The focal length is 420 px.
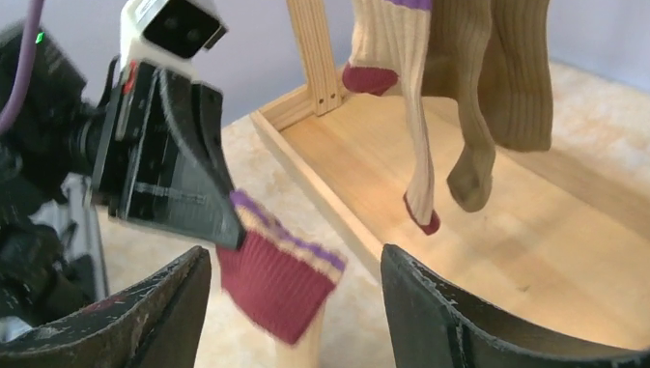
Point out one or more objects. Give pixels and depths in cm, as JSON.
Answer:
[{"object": "cuff", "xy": [279, 285], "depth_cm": 21.1}]

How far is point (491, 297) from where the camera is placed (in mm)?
389

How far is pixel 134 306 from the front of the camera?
3.38 inches

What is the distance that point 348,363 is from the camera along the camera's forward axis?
1.254 feet

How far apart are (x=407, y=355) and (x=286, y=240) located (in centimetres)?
12.0

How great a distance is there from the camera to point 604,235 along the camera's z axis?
0.41m

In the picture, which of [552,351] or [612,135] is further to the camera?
[612,135]

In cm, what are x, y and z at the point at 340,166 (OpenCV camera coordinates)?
(2.0, -2.3, 57.6)

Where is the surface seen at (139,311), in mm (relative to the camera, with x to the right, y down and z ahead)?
(-39, 27, 84)

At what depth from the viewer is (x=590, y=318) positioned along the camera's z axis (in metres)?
0.35

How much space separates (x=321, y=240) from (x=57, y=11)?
1.652 ft

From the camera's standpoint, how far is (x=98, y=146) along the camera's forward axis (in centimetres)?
27.1

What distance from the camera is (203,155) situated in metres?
0.25

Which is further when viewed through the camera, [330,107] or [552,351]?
[330,107]

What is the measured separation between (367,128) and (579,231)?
0.30 m

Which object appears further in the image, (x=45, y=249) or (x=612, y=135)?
(x=612, y=135)

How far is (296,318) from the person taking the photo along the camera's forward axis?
206 mm

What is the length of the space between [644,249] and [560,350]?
1.354 ft
